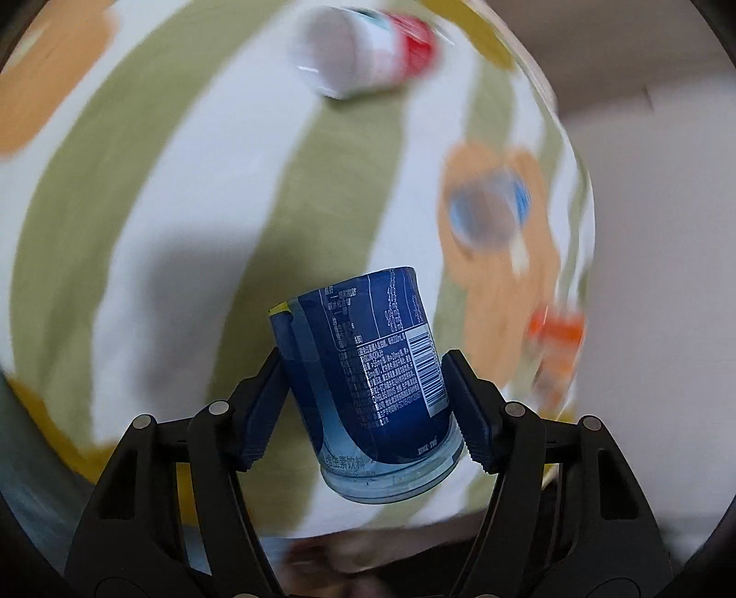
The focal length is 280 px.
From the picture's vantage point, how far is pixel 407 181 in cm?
19.0

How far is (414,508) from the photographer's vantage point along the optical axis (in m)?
0.191

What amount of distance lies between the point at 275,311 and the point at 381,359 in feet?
0.133

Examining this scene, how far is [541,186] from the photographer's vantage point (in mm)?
310

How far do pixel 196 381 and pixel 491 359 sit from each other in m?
0.231

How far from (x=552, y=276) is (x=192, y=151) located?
39.5cm

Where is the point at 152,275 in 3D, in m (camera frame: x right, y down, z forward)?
(-0.096, -0.004, 0.102)

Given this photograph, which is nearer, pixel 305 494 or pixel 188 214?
pixel 188 214

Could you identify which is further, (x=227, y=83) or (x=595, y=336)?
(x=595, y=336)

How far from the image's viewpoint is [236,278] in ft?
0.407

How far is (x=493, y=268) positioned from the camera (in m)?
0.248

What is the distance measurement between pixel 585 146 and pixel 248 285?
3.505 feet

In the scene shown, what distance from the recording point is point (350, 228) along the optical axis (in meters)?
0.161

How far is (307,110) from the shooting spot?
14.7 centimetres

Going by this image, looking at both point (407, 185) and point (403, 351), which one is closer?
point (403, 351)

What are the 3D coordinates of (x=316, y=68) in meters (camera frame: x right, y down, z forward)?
(-0.033, -0.142, 0.145)

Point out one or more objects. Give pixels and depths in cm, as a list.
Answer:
- blue cup (368, 377): 8.0 cm
- striped blanket (207, 184): 11.5 cm

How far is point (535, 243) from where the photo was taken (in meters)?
0.300
